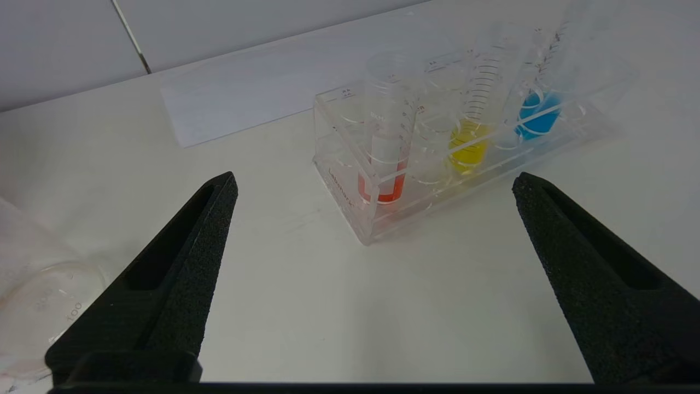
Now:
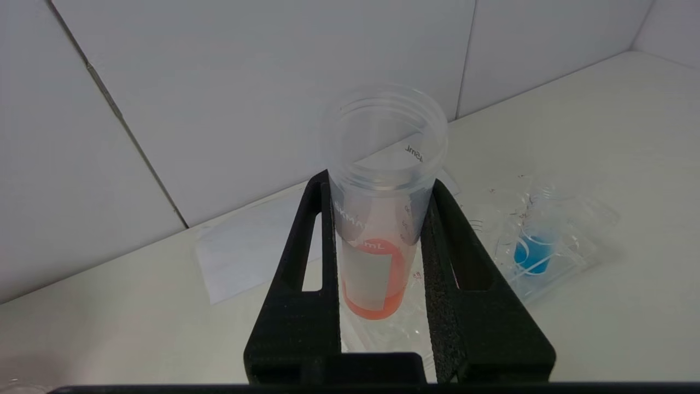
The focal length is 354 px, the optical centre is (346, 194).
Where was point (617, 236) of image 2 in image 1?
[618, 115]
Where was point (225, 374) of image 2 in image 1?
hidden
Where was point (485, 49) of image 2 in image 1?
out of view
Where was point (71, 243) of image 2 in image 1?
[1, 64]
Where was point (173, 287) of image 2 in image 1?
[135, 129]
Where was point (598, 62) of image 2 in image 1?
out of view
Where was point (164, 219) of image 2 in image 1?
[123, 54]
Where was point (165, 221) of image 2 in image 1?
[124, 59]
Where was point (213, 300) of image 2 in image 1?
[183, 144]
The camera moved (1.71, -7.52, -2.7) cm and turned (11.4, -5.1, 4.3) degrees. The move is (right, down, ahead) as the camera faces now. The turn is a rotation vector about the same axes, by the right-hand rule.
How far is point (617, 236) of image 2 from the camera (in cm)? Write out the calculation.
Match in image 1: (618, 115)
Lens distortion: small
With the camera's turn undone = (618, 115) rotated by (-11.4, 5.1, -4.3) degrees = (658, 161)
Shift in y = 161 - 236 = -75 px
Pixels from centre = 161 - 194 = -33 px
Depth = (focal length * move down - pixels from centre * move ahead) / shift = (354 * (-7.52) - (-33) * (-2.7)) / (-75) = (-2662.08 - 89.1) / (-75) = -2751.18 / (-75) = 36.7 cm
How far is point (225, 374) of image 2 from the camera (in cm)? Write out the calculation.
Match in image 1: hidden, so can't triangulate
Estimated depth ≈ 29.5 cm
